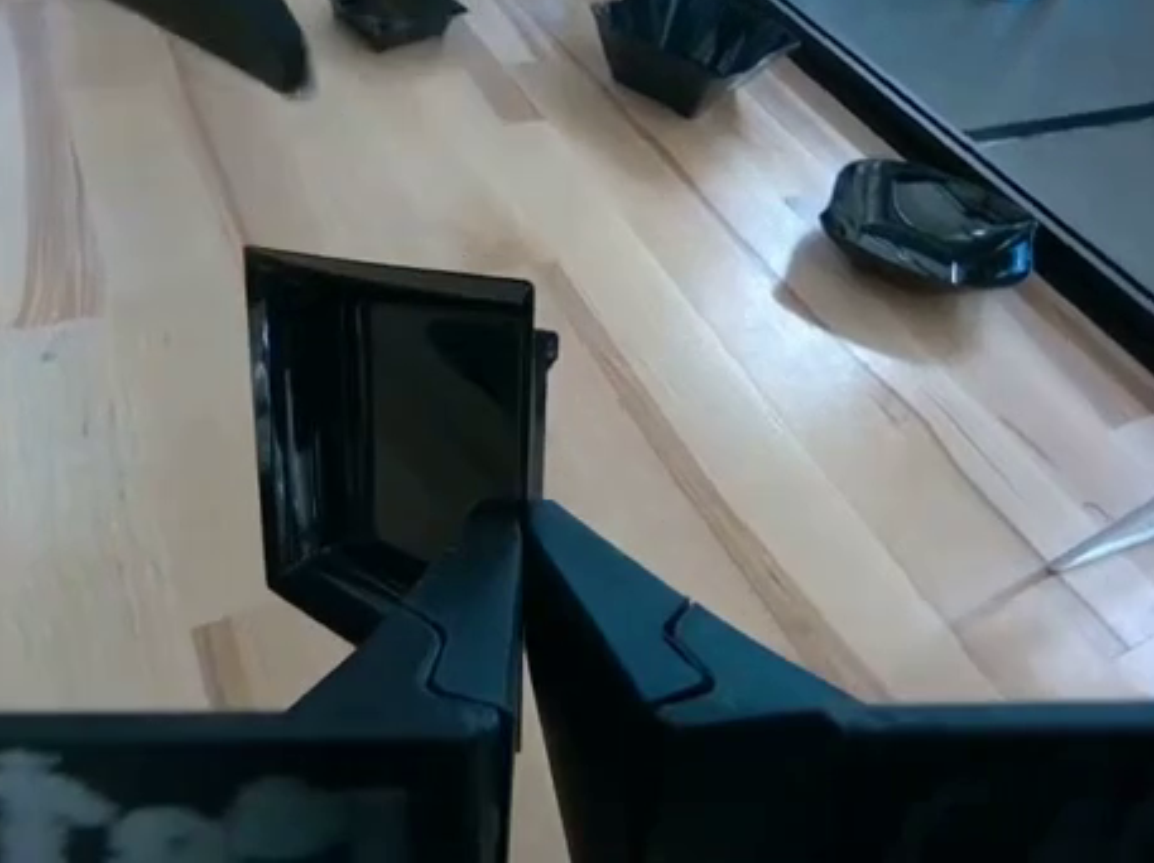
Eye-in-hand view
Which is closest to the camera between the flatter black tray-shaped plate at pixel (392, 346) and the black bowl-like dish at pixel (920, 223)?
=> Going with the flatter black tray-shaped plate.
Would the black bowl-like dish at pixel (920, 223) go between two walls 10 cm apart? Write 1 for yes and 0 for no.
=> 1
